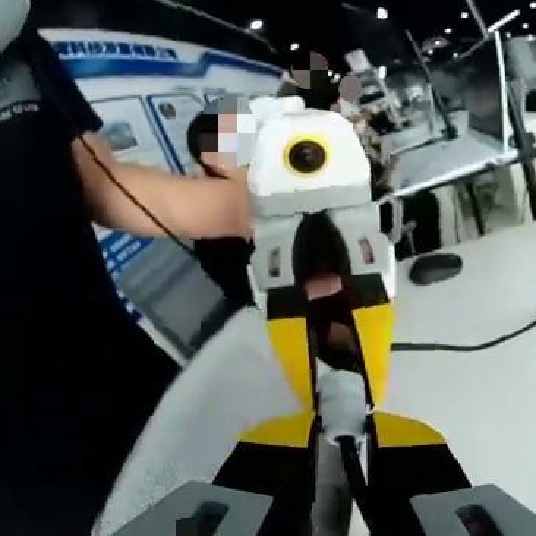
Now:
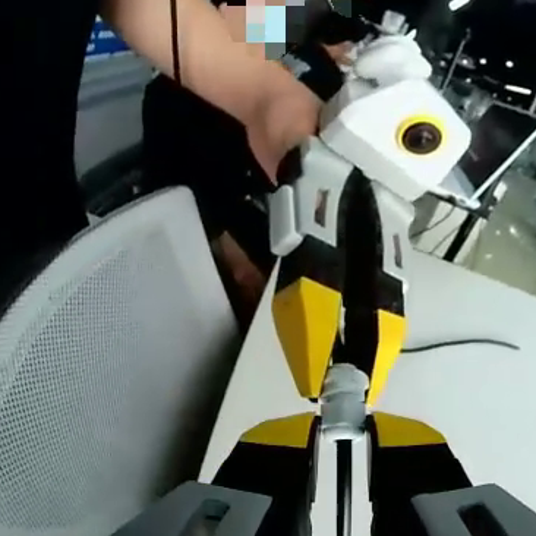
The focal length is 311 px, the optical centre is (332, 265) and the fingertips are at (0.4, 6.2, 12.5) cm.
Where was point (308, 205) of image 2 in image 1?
[262, 268]
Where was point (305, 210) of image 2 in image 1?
[261, 273]
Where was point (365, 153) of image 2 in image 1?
[287, 200]
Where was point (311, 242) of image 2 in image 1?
[272, 293]
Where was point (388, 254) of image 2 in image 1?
[356, 258]
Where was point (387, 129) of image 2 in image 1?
[281, 172]
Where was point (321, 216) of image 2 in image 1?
[276, 268]
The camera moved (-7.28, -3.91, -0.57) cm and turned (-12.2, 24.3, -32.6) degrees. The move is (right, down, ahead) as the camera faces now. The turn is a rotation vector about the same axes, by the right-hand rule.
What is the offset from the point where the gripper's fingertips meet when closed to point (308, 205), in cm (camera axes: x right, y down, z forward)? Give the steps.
Match in image 1: (262, 268)
Lens distortion: small
Without the rotation = (262, 268) rotated by (12.2, -24.3, 32.6) degrees = (134, 105)
Disparity in x = 134 - 308 = -174 px
Pixels from centre = 134 - 332 = -198 px
Depth = (focal length * move right - pixels from centre * move ahead) / disparity = (311 * (-7.28) - (-198) * (-0.57)) / (-174) = (-2264.08 - 112.86) / (-174) = -2376.94 / (-174) = 13.7 cm
Right of the camera = (x - centre x) * depth / focal length = (308 - 332) * 13.7 / 311 = -1.1 cm
Down from the camera = (y - centre y) * depth / focal length = (205 - 265) * 13.7 / 311 = -2.6 cm
From the fingertips = (right, down, depth) - fingertips = (-1.1, -2.6, 13.7) - (0.4, 6.2, 12.5) = (-1.5, -8.8, 1.2) cm
If I closed now, would that point be between the fingertips? no
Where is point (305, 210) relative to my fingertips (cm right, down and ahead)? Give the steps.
Match in image 1: (261, 273)
Lens distortion: small
Without the rotation = (261, 273) rotated by (12.2, -24.3, 32.6) degrees = (130, 110)
Disparity in x = 130 - 305 = -175 px
Pixels from centre = 130 - 332 = -202 px
Depth = (focal length * move right - pixels from centre * move ahead) / disparity = (311 * (-7.28) - (-202) * (-0.57)) / (-175) = (-2264.08 - 115.14) / (-175) = -2379.22 / (-175) = 13.6 cm
Right of the camera = (x - centre x) * depth / focal length = (305 - 332) * 13.6 / 311 = -1.2 cm
Down from the camera = (y - centre y) * depth / focal length = (210 - 265) * 13.6 / 311 = -2.4 cm
From the fingertips = (right, down, depth) - fingertips = (-1.2, -2.4, 13.6) - (0.4, 6.2, 12.5) = (-1.6, -8.6, 1.1) cm
If I closed now, would that point be between the fingertips? no
